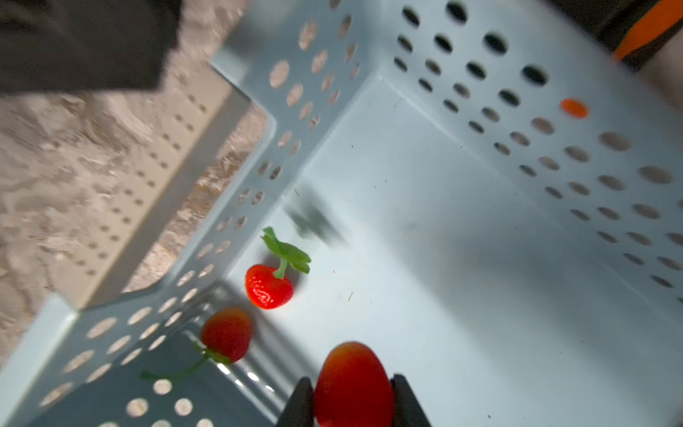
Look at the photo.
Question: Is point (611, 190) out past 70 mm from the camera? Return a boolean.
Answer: true

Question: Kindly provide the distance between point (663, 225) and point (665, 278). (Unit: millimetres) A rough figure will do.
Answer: The distance of point (663, 225) from point (665, 278) is about 44 mm.

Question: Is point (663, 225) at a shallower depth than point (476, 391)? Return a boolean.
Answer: true

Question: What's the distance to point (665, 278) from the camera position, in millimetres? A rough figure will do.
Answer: The camera sees point (665, 278) at a depth of 121 mm.

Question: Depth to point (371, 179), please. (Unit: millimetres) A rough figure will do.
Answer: The z-distance from the camera to point (371, 179) is 162 mm.

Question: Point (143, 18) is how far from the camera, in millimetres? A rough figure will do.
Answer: By my estimate, point (143, 18) is 68 mm from the camera.

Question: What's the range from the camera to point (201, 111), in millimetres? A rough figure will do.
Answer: Point (201, 111) appears at a camera distance of 85 mm.

